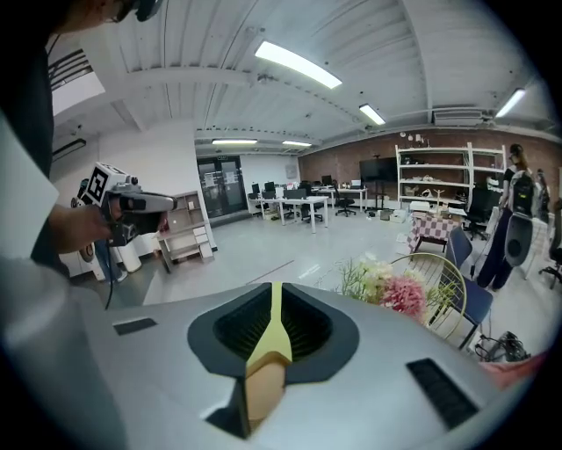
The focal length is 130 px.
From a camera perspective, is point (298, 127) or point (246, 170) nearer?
point (298, 127)

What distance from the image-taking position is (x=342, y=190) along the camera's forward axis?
4.63 m

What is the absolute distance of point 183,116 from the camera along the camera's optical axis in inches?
75.66

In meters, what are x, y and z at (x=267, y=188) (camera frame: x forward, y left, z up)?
(4.334, 0.355, 1.047)

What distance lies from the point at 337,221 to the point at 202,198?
3.49 m

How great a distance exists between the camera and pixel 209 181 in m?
4.72

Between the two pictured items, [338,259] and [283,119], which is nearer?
[338,259]

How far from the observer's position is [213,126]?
270.7 centimetres

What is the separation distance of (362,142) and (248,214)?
5.34 metres

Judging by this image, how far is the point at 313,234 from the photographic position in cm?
297.3

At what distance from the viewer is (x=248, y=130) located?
3.38 meters

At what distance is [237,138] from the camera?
11.137 feet

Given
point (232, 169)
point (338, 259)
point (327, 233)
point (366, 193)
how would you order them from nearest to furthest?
point (338, 259), point (327, 233), point (366, 193), point (232, 169)

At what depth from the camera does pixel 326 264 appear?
5.968 feet

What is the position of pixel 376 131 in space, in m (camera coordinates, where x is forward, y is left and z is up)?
(3.248, -3.223, 2.900)

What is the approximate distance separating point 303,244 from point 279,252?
511 millimetres

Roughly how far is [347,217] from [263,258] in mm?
2988
